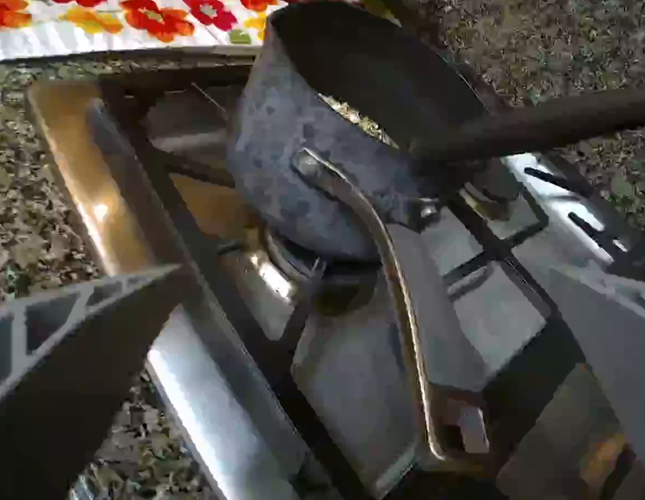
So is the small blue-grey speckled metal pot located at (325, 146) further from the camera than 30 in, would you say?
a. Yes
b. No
b
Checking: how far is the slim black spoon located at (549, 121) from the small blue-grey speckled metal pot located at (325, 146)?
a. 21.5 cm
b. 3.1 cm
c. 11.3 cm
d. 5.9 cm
c
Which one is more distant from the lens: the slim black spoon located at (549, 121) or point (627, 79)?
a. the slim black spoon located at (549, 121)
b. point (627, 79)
b
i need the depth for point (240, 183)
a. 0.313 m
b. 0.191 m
a
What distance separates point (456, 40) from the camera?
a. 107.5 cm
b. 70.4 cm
b
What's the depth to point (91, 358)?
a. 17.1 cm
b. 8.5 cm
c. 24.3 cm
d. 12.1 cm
b
